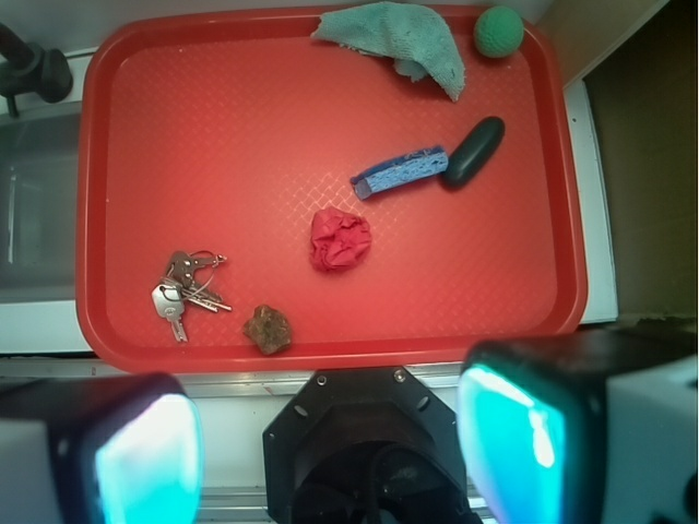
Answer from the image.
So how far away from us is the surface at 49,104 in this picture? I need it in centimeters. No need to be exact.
30
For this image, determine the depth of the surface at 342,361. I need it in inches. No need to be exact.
11
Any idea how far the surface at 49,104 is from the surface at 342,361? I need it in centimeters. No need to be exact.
34
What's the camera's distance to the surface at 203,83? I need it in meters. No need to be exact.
0.30
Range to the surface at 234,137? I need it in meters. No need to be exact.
0.30
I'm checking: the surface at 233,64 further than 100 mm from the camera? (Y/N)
Y
